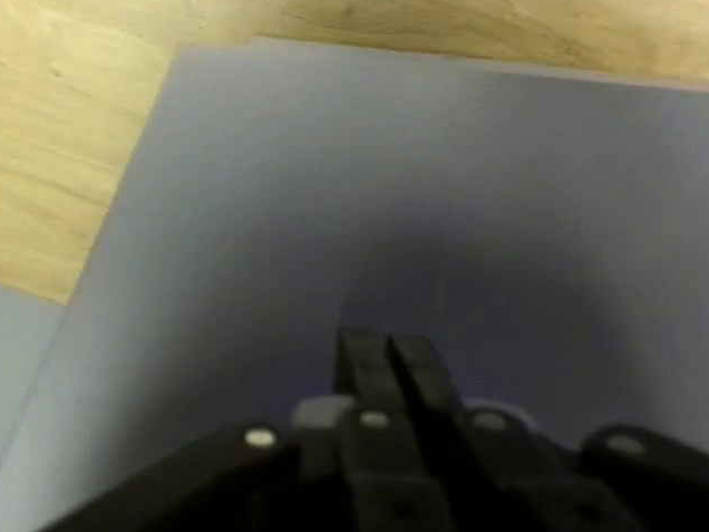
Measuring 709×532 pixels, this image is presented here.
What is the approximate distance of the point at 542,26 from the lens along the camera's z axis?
2.118ft

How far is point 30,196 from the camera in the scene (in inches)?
29.11

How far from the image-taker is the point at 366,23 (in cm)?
64.4

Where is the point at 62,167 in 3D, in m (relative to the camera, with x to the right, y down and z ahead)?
(-0.265, -0.091, 0.721)

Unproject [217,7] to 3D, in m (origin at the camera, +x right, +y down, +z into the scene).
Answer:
(-0.106, -0.199, 0.636)

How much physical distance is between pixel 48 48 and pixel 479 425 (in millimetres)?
620

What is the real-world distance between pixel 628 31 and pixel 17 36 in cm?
47.0

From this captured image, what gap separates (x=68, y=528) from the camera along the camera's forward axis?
0.100 m

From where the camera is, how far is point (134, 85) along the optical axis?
2.213ft

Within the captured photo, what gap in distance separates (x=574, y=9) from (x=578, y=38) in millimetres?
22

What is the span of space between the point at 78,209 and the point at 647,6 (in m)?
0.494

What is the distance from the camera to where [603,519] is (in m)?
0.105

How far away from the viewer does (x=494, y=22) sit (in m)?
0.645

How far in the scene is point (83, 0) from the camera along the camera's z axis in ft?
2.065

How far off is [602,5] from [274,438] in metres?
0.585

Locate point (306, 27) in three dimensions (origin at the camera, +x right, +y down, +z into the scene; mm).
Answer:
(-39, -183, 645)

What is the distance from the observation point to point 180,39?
25.67 inches

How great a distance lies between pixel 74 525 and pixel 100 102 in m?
0.634
